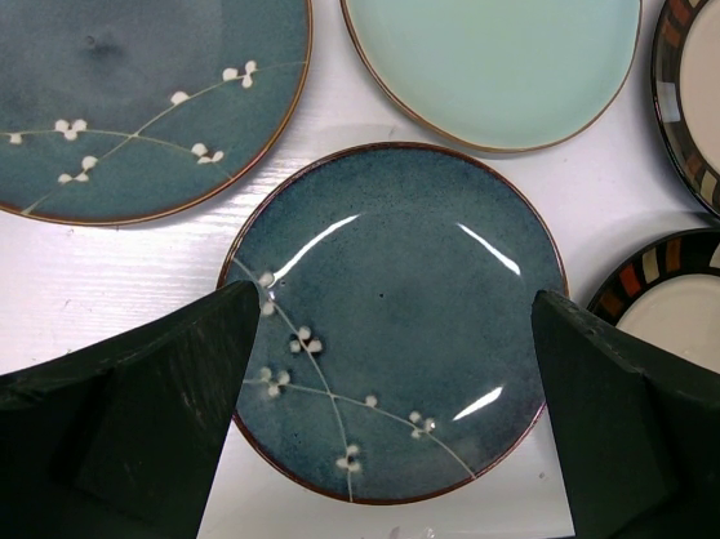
[request] In a straight line, how far is the teal plate at (494, 31) from the fingertips? Tell me briefly.
[reply] About 23.3cm straight-line.
